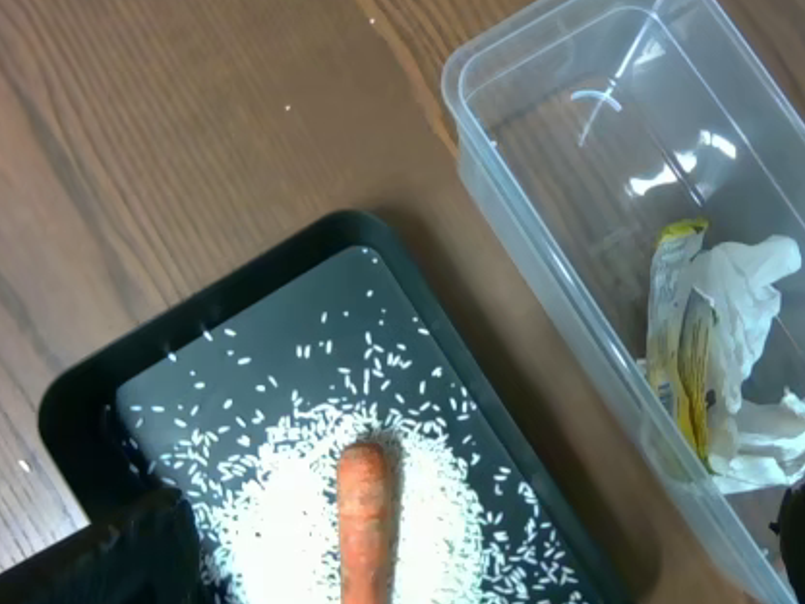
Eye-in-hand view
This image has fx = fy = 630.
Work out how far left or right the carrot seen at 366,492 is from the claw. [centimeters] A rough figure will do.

Left by 6 cm

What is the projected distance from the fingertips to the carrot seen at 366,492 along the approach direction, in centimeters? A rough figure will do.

17 cm

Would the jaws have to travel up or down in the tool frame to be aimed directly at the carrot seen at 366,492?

Down

